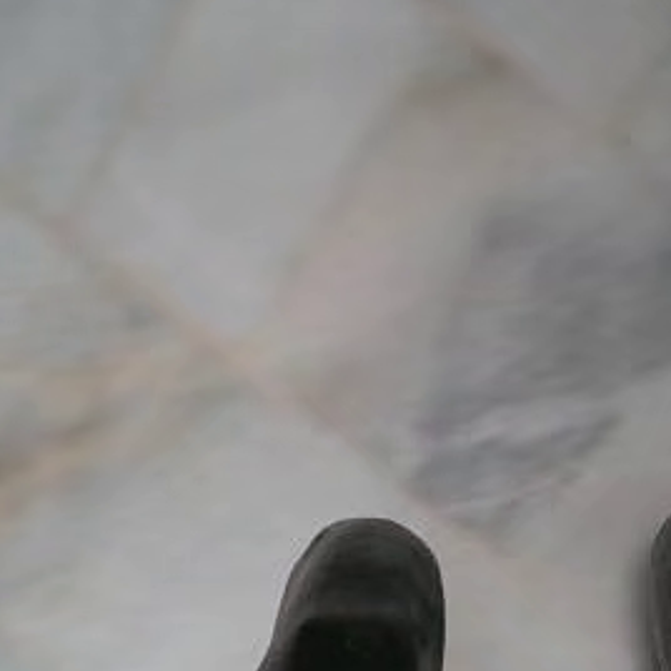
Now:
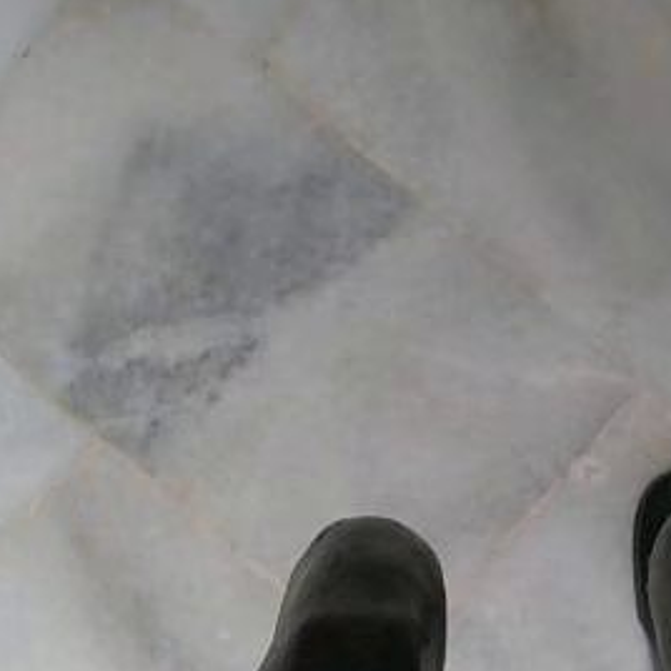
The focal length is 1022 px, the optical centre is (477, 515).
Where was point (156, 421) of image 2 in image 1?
[509, 504]
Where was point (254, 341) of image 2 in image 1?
[609, 420]
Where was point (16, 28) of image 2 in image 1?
[361, 115]
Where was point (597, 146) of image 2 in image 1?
out of view
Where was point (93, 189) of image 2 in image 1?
[442, 270]
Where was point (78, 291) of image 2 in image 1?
[426, 374]
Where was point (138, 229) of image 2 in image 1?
[489, 309]
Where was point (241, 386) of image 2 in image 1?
[597, 465]
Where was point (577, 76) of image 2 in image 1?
out of view
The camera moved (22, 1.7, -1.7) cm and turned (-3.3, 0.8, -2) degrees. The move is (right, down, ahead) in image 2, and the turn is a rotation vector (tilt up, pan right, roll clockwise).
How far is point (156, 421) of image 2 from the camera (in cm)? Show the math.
In image 1: (509, 504)
Lens distortion: small
With the camera's turn undone = (509, 504) rotated by (3.3, -0.8, 2) degrees = (496, 446)
Shift in x = 496 - 156 = 340 px
Pixels from centre = 496 - 477 = 19 px
Depth = (focal length * move right - pixels from centre * move ahead) / shift = (1022 * 22 - 19 * (-1.7)) / 340 = (22484 - (-32.3)) / 340 = 22516.3 / 340 = 66.2 cm
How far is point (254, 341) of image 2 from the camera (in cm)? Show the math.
In image 1: (609, 420)
Lens distortion: small
With the camera's turn undone = (609, 420) rotated by (3.3, -0.8, 2) degrees = (600, 365)
Shift in x = 600 - 254 = 346 px
Pixels from centre = 600 - 477 = 123 px
Depth = (focal length * move right - pixels from centre * move ahead) / shift = (1022 * 22 - 123 * (-1.7)) / 346 = (22484 - (-209.1)) / 346 = 22693.1 / 346 = 65.6 cm
